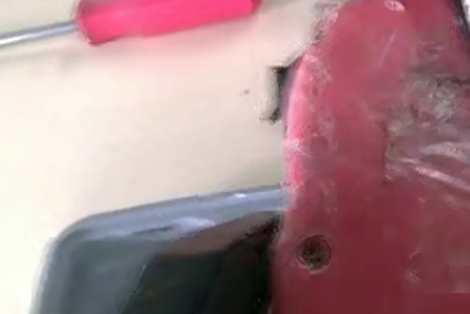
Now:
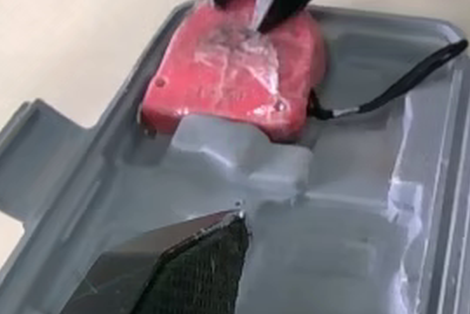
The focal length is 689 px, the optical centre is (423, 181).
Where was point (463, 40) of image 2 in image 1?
hidden
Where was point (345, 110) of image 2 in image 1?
out of view
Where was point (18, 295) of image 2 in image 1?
out of view
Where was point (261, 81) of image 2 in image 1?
out of view
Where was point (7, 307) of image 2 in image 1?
out of view
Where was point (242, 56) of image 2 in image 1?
hidden
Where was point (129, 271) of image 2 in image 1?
on the gripper
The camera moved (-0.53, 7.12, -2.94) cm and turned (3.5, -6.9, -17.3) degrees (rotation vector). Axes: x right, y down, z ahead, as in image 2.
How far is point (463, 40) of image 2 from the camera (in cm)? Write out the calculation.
Same point in image 1: hidden, so can't triangulate
Estimated depth ≈ 25.9 cm
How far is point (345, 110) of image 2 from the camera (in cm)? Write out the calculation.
Same point in image 1: out of view, so can't triangulate
Estimated depth ≈ 24.8 cm
